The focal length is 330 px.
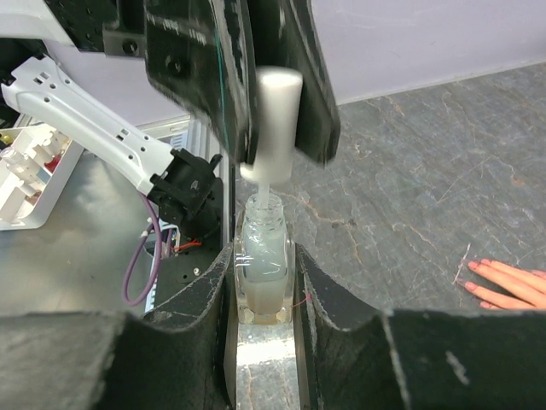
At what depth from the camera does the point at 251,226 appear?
11.3 centimetres

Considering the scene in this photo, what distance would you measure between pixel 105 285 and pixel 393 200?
1.551 feet

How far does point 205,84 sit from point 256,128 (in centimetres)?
3.6

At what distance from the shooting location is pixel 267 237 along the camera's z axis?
0.367 ft

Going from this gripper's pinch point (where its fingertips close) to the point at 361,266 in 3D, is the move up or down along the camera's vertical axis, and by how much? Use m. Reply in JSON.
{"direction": "down", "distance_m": 0.064}

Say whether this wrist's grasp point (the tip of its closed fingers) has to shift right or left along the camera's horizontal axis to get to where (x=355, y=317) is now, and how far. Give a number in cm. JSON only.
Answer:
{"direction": "right", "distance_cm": 2.2}

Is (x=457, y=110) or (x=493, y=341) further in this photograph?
(x=457, y=110)

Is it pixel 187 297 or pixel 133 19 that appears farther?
pixel 133 19

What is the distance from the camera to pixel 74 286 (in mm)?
536

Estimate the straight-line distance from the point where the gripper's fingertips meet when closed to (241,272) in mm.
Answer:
37

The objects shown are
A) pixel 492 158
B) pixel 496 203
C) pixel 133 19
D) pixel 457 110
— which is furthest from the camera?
pixel 457 110

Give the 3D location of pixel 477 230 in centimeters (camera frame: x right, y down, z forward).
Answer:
(28.7, 3.4, 46.1)

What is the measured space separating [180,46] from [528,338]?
0.424 ft

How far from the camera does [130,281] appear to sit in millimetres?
523

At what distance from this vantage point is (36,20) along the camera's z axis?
0.828ft

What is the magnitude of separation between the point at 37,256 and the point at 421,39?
830 millimetres

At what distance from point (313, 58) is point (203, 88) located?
0.122ft

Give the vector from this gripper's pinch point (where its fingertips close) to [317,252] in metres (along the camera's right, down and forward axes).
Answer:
(0.070, 0.048, 0.340)

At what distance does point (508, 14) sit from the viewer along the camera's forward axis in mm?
626

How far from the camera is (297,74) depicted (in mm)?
89

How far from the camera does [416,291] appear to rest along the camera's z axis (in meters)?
0.428

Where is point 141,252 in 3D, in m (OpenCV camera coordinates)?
(-0.216, 0.077, 0.551)

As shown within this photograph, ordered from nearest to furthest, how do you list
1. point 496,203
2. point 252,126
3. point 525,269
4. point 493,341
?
point 493,341, point 252,126, point 525,269, point 496,203

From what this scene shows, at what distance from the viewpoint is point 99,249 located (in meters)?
0.572

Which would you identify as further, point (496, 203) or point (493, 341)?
point (496, 203)

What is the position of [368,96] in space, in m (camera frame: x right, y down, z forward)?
(0.195, -0.219, 0.671)

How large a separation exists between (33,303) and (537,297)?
27.72 inches
